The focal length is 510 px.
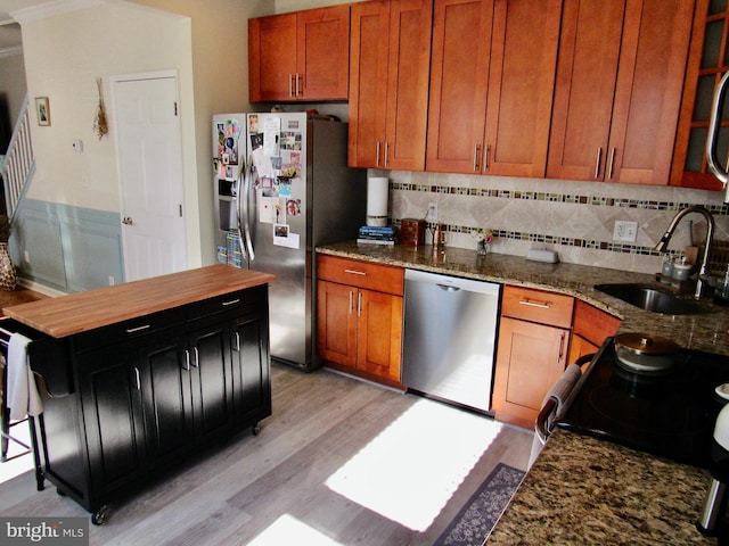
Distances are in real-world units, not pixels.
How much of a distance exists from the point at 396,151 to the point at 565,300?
4.62ft

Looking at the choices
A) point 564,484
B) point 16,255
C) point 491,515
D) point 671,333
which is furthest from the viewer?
point 16,255

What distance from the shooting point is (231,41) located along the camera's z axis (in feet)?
12.0

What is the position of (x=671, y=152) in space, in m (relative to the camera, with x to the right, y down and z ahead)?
(1.47, -0.58, 2.46)

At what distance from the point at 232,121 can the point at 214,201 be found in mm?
609

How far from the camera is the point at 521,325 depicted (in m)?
2.76

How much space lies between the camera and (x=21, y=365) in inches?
75.4

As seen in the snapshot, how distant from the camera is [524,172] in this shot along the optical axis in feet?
9.42

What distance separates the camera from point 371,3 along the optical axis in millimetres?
3189

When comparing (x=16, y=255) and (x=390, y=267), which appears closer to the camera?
(x=390, y=267)

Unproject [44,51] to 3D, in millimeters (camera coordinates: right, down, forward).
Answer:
(-2957, -2050, 4754)

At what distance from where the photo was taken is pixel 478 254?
329 centimetres

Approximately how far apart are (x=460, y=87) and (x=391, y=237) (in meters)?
1.06

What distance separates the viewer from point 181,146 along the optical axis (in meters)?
3.70

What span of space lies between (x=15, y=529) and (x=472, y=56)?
3155 millimetres

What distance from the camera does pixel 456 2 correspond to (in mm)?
2904

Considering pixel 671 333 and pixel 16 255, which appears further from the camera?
pixel 16 255

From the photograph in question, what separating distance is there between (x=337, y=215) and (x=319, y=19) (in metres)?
1.29

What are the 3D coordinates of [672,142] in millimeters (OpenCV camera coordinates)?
(1471, -623, 2453)

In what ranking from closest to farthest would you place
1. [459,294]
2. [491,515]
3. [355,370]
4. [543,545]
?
[543,545], [491,515], [459,294], [355,370]

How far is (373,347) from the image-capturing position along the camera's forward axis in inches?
131

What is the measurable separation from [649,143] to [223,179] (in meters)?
2.61

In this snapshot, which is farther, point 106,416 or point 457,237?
point 457,237
